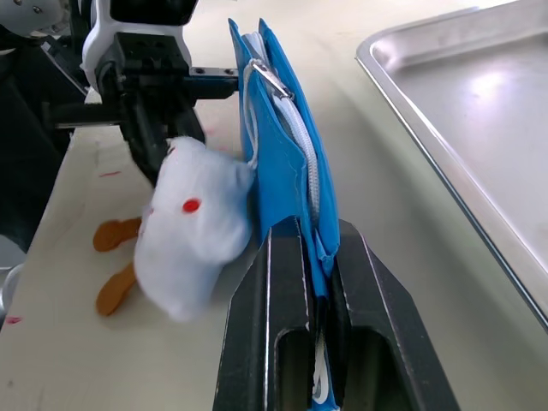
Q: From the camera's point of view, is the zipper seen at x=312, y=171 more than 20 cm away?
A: No
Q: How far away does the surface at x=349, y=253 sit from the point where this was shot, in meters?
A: 0.071 m
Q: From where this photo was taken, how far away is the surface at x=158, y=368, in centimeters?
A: 13.9 cm
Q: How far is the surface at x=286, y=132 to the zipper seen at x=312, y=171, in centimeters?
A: 2.5 cm
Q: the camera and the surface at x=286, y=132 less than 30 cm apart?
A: Yes
